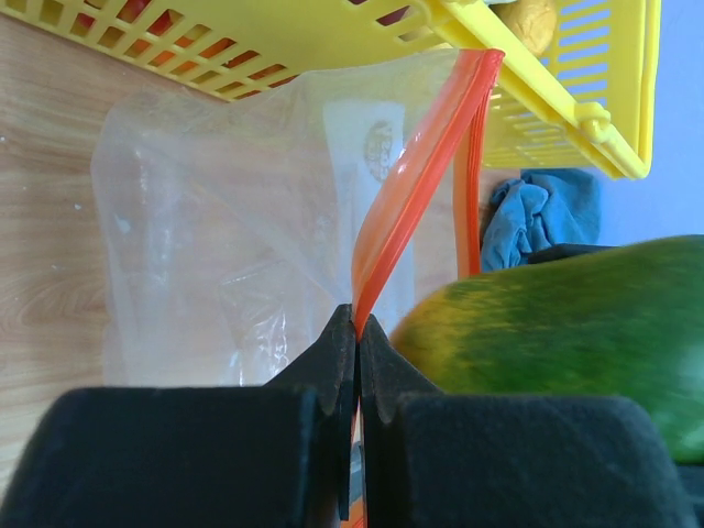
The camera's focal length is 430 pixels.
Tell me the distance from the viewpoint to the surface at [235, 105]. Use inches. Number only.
12.7

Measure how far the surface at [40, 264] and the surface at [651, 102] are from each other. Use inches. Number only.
18.3

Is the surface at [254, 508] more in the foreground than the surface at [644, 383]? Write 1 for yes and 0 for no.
1

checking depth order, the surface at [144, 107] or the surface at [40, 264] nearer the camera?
surface at [40, 264]

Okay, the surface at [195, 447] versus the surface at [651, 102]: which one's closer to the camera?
surface at [195, 447]

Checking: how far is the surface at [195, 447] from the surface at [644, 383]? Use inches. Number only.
4.8

